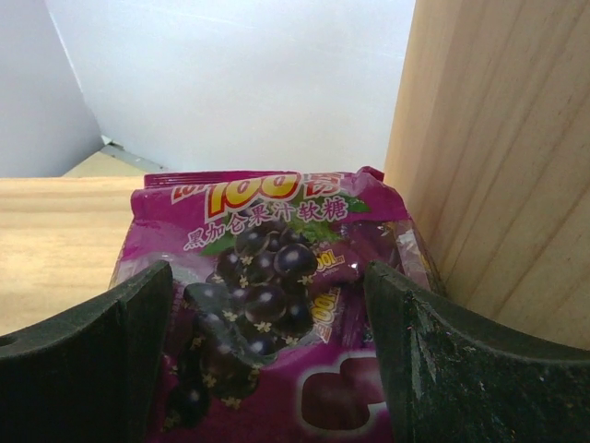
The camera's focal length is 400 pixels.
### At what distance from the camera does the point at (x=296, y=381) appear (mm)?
~122 mm.

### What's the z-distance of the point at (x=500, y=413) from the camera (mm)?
~64 mm.

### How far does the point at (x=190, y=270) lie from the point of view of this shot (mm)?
~147 mm.

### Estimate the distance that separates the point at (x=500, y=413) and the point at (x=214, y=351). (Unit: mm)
~86 mm.

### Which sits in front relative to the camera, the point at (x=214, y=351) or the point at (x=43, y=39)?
The point at (x=214, y=351).

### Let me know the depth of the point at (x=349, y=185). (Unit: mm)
~169 mm.

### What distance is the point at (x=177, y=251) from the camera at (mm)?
~153 mm.

